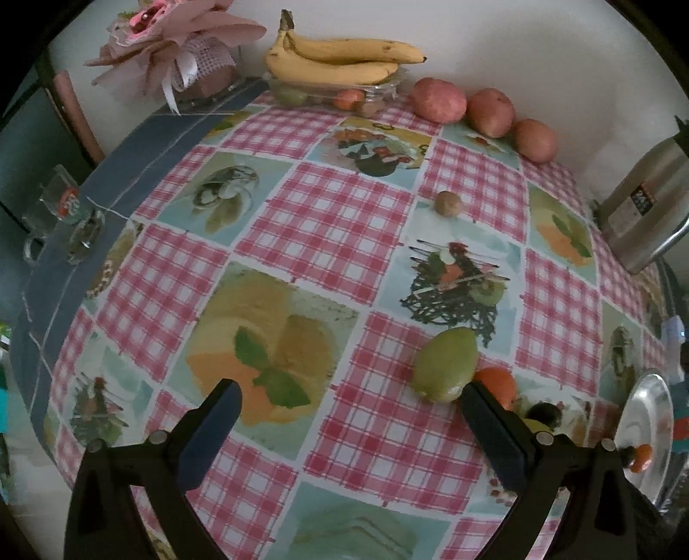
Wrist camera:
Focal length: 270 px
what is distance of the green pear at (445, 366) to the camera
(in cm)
Somewhere near 15 centimetres.

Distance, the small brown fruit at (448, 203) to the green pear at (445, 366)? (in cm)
approx 15 centimetres

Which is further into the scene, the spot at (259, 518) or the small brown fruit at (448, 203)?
My answer is the small brown fruit at (448, 203).

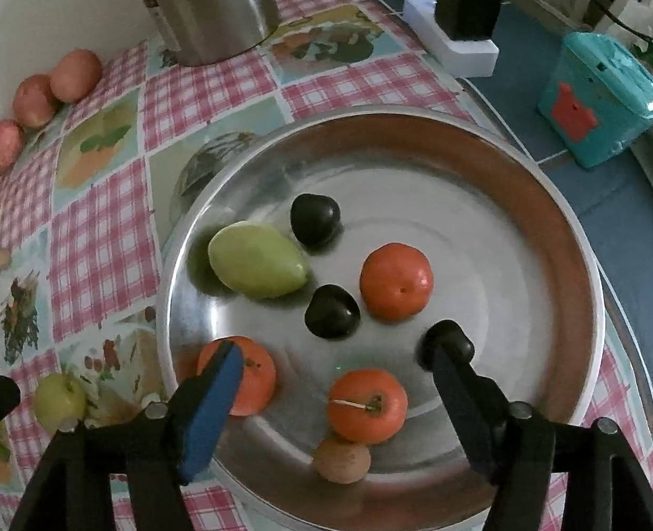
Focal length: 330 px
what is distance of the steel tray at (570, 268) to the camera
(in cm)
Somewhere near 14 centimetres.

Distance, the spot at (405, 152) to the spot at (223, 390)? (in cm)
approx 17 centimetres

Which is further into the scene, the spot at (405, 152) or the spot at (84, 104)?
My answer is the spot at (84, 104).

